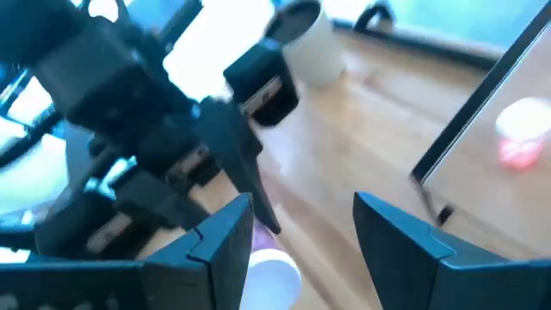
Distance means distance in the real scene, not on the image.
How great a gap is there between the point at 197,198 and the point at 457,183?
529mm

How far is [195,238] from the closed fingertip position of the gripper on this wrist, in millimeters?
52

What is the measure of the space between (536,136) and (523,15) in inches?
14.63

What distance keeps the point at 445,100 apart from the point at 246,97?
359mm

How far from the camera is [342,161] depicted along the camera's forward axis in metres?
0.47

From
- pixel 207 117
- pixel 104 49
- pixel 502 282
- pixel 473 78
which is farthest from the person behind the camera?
pixel 473 78

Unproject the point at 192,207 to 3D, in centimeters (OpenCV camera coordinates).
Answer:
(-5.9, 3.4, 18.4)

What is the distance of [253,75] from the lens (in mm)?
193

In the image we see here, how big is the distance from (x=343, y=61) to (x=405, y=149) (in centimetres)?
22.9

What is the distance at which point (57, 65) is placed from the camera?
155 millimetres

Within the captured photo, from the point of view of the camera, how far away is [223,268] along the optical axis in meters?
0.07

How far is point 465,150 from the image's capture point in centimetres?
24.5

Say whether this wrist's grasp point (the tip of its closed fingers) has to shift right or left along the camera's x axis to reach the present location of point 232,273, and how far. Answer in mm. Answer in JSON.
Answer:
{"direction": "left", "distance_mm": 24}

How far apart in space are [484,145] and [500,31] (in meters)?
0.30

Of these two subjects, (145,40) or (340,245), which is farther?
(340,245)

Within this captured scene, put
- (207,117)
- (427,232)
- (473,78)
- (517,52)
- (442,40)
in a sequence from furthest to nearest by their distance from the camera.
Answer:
(442,40)
(473,78)
(517,52)
(207,117)
(427,232)

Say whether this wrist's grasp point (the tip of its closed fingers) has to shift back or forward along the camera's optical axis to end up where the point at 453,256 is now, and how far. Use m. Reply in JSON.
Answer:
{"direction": "back", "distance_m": 0.049}

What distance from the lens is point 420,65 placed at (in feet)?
1.54

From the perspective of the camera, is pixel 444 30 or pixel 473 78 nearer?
pixel 473 78

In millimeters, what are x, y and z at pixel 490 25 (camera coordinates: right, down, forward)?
(326, -203, 430)

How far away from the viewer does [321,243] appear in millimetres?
435

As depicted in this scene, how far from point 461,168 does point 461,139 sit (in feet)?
0.09

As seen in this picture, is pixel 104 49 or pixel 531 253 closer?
pixel 104 49

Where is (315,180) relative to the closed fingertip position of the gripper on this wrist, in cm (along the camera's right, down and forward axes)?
(5.0, 2.5, 37.9)

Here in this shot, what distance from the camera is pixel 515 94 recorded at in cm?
24.4

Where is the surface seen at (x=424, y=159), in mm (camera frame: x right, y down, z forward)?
(118, 4, 229)

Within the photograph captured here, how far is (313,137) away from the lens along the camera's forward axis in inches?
20.87
